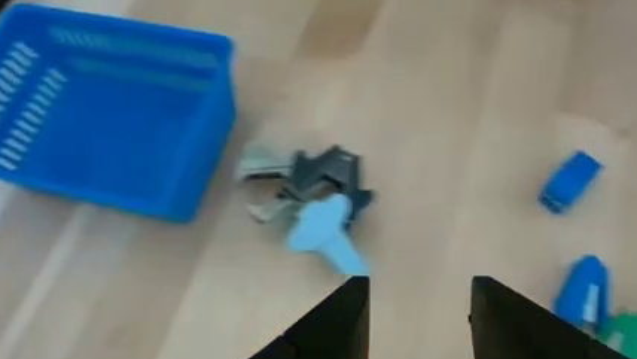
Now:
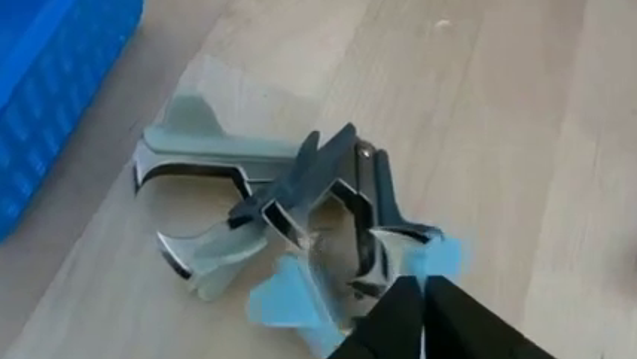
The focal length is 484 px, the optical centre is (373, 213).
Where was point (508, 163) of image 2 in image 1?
[442, 146]
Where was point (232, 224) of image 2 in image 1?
[279, 197]
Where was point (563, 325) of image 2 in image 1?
[478, 235]
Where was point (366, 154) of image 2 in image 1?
[348, 158]
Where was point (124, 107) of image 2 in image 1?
[231, 153]
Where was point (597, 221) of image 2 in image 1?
[505, 171]
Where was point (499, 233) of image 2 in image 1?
[436, 187]
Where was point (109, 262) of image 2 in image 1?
[232, 226]
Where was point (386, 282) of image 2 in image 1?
[357, 216]
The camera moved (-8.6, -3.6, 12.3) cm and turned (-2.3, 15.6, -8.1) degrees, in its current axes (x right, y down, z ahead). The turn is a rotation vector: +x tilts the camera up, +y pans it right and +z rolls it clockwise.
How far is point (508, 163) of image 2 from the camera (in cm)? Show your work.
Same point in image 1: (442, 146)
Lens distortion: small
With the camera's turn undone = (442, 146) rotated by (2.3, -15.6, 8.1) degrees = (320, 127)
Disparity in x = 320 − 508 = -188 px
Pixels from centre = 320 − 373 = -53 px
Depth = (focal length × move right − pixels from centre × move ahead) ÷ disparity = (484 × (-8.6) − (-53) × 12.3) ÷ (-188) = (-4162.4 − (-651.9)) ÷ (-188) = -3510.5 ÷ (-188) = 18.7 cm
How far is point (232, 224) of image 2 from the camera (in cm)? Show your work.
Same point in image 1: (279, 197)
Lens distortion: small
With the camera's turn undone = (279, 197) rotated by (2.3, -15.6, 8.1) degrees = (136, 151)
Disparity in x = 136 − 232 = -96 px
Pixels from centre = 136 − 373 = -237 px
Depth = (focal length × move right − pixels from centre × move ahead) ÷ disparity = (484 × (-8.6) − (-237) × 12.3) ÷ (-96) = (-4162.4 − (-2915.1)) ÷ (-96) = -1247.3 ÷ (-96) = 13.0 cm
